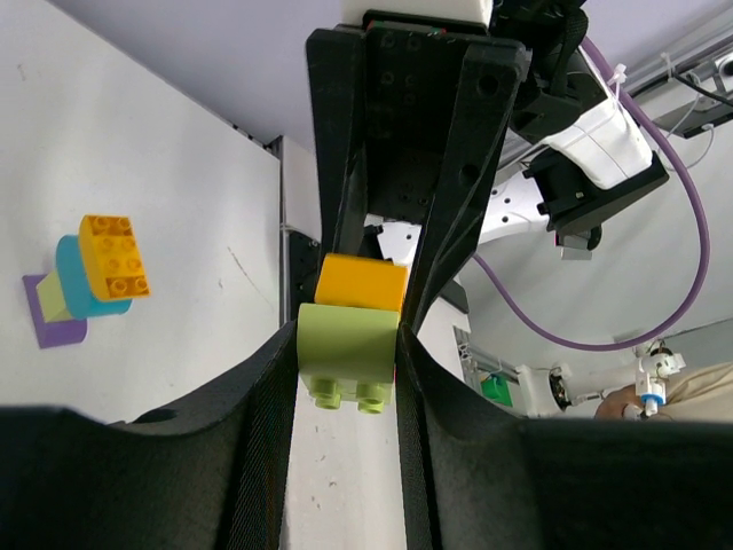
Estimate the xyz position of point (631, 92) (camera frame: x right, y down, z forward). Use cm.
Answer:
(42.2, -29.3, 70.1)

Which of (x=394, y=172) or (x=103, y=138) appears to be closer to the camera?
(x=394, y=172)

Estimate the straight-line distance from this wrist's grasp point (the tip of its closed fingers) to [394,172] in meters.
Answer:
0.09

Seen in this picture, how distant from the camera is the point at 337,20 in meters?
0.59

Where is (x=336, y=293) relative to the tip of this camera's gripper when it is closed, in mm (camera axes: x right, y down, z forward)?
(-4, -12, 9)

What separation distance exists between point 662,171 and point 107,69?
2.007 feet

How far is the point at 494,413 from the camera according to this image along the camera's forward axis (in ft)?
0.26

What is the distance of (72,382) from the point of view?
14.24 inches

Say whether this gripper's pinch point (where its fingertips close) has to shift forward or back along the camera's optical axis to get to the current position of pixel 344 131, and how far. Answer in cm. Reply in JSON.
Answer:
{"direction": "forward", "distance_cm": 2.6}

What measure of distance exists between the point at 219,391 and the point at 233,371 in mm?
13

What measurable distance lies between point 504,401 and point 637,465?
1.11 metres

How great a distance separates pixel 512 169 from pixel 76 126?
47.0cm

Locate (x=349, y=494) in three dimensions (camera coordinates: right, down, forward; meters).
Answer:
(-0.019, 0.271, 0.559)

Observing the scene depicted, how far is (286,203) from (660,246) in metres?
1.29

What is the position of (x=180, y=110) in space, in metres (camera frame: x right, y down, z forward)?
(-0.246, -0.223, 0.593)

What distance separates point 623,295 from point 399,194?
1776 millimetres

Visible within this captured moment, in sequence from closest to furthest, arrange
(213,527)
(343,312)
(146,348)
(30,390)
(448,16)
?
(213,527) < (343,312) < (448,16) < (30,390) < (146,348)

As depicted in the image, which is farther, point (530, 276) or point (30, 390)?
point (530, 276)

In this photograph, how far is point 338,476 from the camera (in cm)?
55.3

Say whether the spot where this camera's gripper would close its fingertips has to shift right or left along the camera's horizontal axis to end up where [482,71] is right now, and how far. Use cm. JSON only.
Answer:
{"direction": "right", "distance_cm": 4.5}

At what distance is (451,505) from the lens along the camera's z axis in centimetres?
6.0

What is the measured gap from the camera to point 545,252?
4.597 feet

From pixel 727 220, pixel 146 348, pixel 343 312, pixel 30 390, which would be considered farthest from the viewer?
pixel 727 220

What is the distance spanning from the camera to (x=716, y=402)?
0.94m

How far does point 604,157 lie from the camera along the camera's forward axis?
412 millimetres

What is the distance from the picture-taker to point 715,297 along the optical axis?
1.79 m
